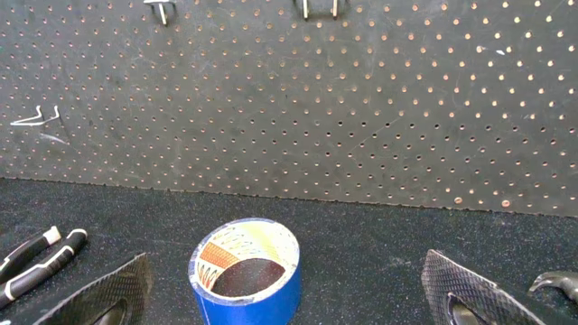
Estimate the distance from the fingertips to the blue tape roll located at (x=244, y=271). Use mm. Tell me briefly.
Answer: approx 210 millimeters
